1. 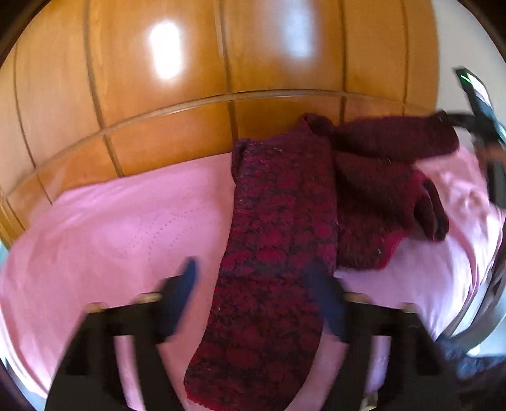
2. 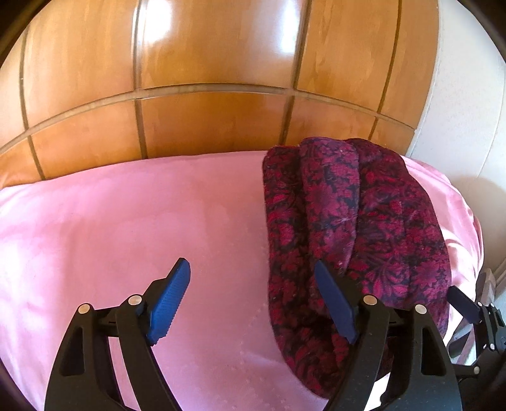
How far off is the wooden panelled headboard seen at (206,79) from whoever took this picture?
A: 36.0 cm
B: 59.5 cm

A

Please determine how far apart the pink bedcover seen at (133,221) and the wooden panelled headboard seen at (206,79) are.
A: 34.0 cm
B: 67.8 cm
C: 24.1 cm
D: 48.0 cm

A

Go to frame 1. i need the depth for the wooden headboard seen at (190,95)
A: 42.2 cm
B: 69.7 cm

A

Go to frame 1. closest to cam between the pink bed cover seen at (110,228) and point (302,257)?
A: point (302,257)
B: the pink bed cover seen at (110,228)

A

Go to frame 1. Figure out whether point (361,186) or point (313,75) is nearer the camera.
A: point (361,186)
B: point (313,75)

A

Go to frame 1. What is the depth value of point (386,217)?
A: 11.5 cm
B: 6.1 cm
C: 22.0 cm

C

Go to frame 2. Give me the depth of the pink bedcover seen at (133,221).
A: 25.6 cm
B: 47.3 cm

A

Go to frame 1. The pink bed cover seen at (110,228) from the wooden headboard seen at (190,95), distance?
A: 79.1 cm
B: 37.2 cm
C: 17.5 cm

B

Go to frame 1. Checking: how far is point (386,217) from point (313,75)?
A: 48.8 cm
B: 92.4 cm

A

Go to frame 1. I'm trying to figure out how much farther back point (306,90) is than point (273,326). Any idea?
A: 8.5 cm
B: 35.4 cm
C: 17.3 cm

B

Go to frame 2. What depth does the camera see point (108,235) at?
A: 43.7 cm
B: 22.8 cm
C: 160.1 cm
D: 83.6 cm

B

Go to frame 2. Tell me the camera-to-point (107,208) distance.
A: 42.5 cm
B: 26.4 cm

B

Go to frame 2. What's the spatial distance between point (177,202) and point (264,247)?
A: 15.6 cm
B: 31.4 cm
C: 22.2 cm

A

